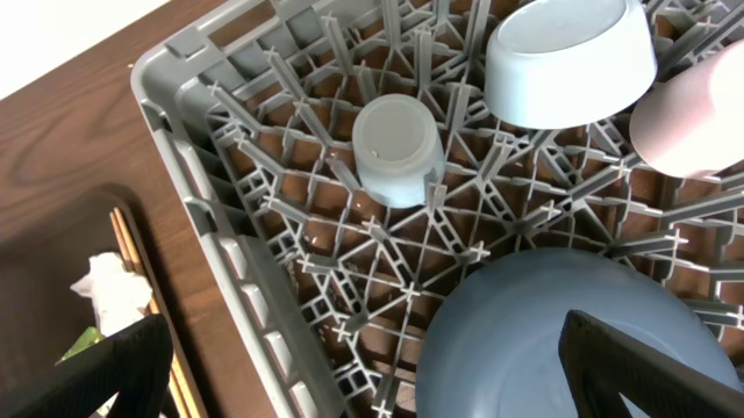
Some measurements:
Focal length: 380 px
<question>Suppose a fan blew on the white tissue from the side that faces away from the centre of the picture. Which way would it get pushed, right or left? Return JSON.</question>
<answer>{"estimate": "right"}</answer>
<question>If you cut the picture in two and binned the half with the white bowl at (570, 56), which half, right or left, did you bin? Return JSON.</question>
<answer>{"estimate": "right"}</answer>
